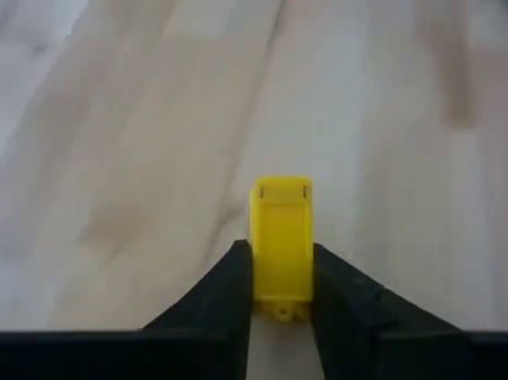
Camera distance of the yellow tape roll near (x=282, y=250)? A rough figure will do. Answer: 10cm
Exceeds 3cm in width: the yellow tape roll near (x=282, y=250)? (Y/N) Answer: N
